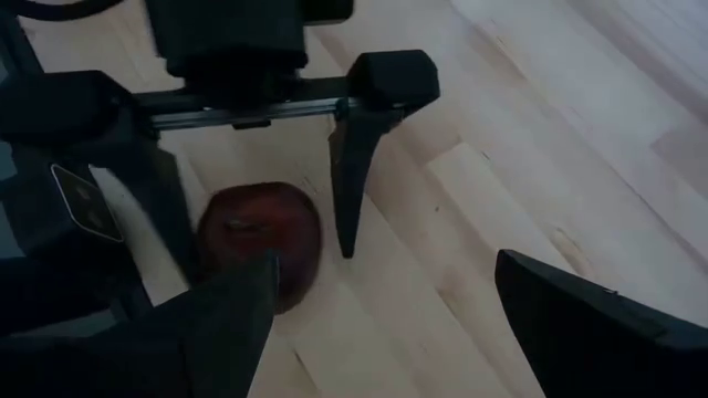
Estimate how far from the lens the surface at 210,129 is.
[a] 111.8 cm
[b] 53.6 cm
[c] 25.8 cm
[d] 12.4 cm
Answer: [c]
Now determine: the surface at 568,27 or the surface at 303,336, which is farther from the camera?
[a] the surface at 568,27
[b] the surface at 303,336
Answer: [a]
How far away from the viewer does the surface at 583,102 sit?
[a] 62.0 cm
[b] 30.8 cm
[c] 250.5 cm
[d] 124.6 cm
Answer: [b]
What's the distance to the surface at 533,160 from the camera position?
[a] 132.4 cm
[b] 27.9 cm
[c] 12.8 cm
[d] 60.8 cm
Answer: [b]
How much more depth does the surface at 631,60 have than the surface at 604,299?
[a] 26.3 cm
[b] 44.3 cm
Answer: [a]
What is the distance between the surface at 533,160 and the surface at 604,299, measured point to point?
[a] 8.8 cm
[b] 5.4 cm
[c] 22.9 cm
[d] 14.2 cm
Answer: [c]
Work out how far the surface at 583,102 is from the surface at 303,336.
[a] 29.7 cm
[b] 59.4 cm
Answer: [a]
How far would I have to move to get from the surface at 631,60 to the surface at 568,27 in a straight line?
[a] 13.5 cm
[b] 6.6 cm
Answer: [b]
